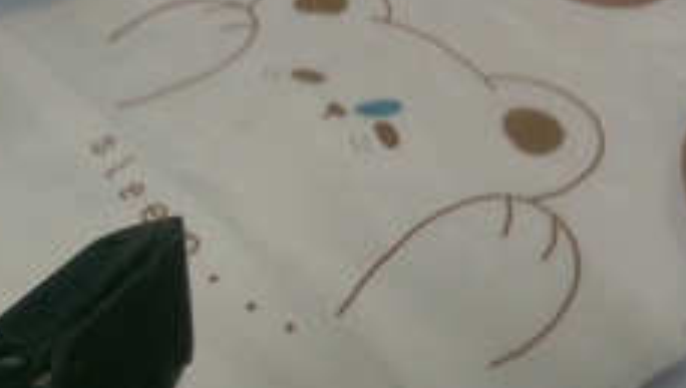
depth from camera for the bodysuit at <260, 200> The depth is 0.205 m.
How far does the spot at <630, 169> lie from the point of view of this shot? I'd estimate 0.201 m.
does the camera sit more than 0.34 m from the spot at <512, 218>
Reply YES or NO. NO
Distance between the bodysuit at <260, 200> and the spot at <145, 19> please Somewhere around 0.117 m.
How do the spot at <672, 154> and the spot at <236, 362> compare, which is closer to the camera? The spot at <236, 362> is in front.
How far away does the spot at <145, 19> sit from the point where this was shot? Roughly 0.278 m.
Tell me the distance from the viewpoint to the spot at <434, 308>. It's about 0.174 m away.
